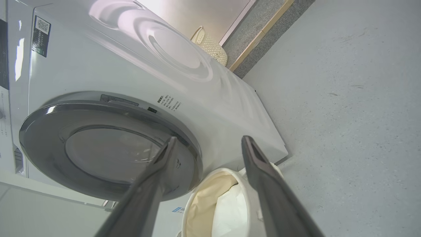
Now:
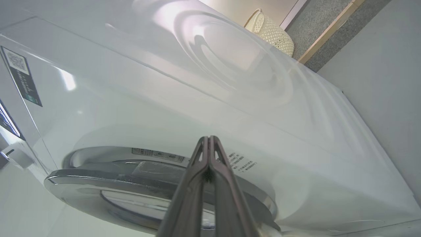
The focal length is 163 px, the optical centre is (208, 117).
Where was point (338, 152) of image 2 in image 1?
[235, 111]
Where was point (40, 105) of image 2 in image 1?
[45, 56]
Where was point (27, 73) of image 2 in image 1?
[47, 33]
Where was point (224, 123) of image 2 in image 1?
[162, 77]
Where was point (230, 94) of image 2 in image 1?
[167, 67]
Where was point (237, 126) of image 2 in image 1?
[169, 80]
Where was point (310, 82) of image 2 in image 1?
[230, 78]
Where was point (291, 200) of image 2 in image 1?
[208, 138]
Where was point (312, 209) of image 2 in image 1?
[222, 148]
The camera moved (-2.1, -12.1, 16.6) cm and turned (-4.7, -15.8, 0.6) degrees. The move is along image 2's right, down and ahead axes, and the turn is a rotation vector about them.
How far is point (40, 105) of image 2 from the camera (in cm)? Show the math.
Same point in image 1: (45, 56)
Lens distortion: too large to triangulate
Depth by eye ≈ 17.8 cm
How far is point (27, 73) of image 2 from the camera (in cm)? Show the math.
Same point in image 1: (47, 33)
Lens distortion: too large to triangulate
Depth by eye ≈ 14.7 cm
